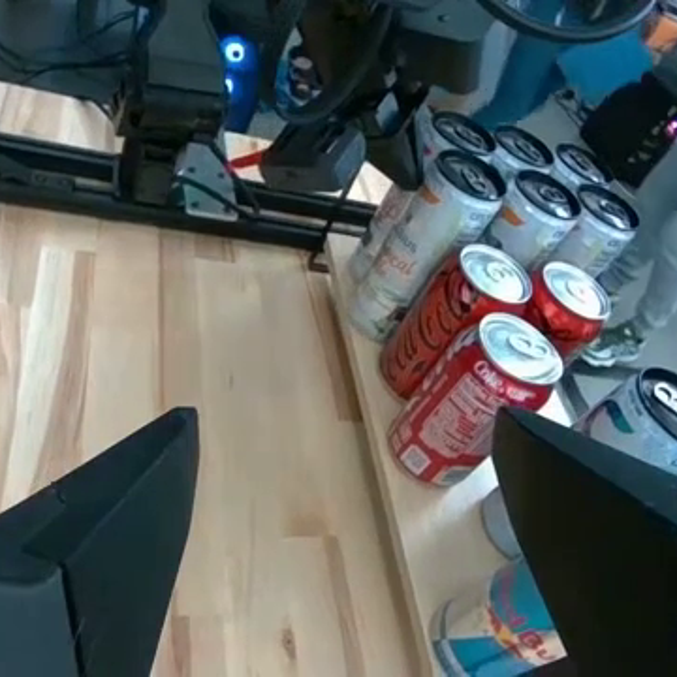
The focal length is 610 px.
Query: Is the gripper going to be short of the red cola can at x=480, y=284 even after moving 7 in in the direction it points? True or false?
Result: True.
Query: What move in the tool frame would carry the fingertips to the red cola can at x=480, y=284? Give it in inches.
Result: You'd move 4.1 in to the right, 2.1 in down and 11.2 in forward.
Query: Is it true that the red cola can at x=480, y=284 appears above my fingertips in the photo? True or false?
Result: True.
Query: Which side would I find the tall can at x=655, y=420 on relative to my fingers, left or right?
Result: Right, judging by the image.
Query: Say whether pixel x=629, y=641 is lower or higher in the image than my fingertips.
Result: Pixel x=629, y=641 is lower in the image.
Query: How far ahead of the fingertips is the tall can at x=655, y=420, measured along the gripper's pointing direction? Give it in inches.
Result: About 7.3 in, forward only.
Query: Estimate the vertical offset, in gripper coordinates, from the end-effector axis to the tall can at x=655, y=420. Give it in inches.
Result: For the arm to point straight at the tall can at x=655, y=420, its up/down shift in the tool frame is 3.8 in down.
